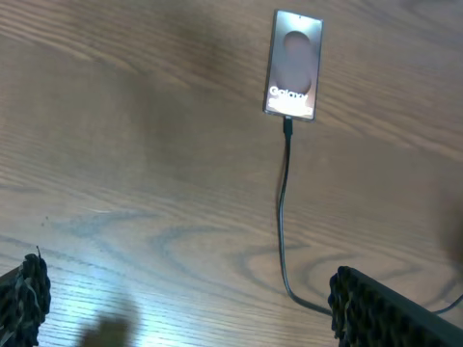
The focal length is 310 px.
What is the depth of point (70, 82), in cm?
40.7
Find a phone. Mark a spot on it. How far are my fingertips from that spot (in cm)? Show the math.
Where the fingertips would meet: at (192, 284), depth ≈ 9.5 cm
Phone: at (292, 75), depth ≈ 45.6 cm
Forward = object depth - fingertip depth = 45.6 - 9.5 = 36.1 cm
Right of the fingertips ≈ 14.3 cm
Down from the fingertips ≈ -17.7 cm
Total distance = √(forward² + right² + down²) = √(36.1² + 14.3² + (-17.7)²) = 42.7 cm
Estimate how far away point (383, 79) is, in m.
0.495
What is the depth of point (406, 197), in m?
0.478
